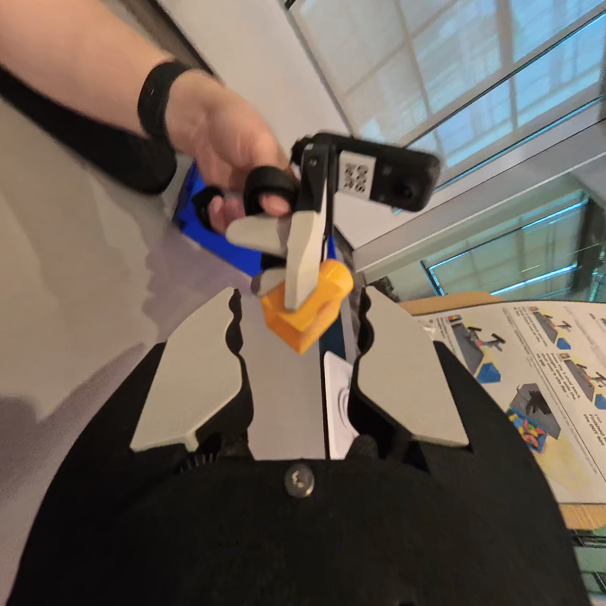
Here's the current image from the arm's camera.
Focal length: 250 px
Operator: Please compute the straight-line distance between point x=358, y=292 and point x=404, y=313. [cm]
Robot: approx 334.6 cm
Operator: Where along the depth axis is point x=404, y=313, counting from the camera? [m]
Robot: Its depth is about 0.106 m.
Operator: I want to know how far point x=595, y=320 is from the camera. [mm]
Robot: It's about 430 mm away.
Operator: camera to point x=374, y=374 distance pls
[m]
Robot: The depth is 0.078 m.
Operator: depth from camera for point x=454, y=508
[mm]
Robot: Around 46 mm.
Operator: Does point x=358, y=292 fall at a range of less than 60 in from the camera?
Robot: No.
